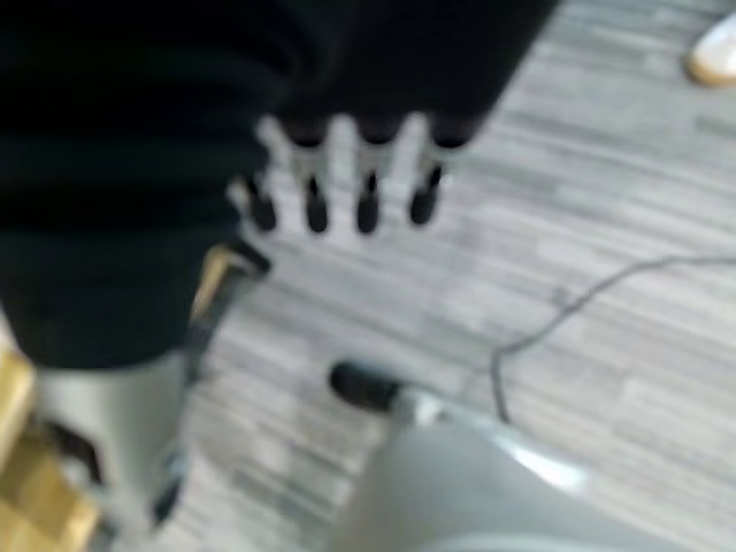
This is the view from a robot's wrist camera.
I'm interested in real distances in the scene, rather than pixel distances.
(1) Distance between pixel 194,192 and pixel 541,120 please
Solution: The distance from pixel 194,192 to pixel 541,120 is 75.8 cm.
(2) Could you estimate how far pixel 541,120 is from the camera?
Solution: The estimated depth of pixel 541,120 from the camera is 66.0 cm.
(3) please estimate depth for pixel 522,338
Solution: From the viewpoint of this photo, pixel 522,338 is 56.7 cm away.
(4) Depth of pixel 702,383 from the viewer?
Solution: Pixel 702,383 appears at a camera distance of 51.3 cm.
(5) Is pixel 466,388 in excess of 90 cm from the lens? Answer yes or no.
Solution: no
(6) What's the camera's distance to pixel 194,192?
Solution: Pixel 194,192 lies at roughly 6.9 cm from the camera.
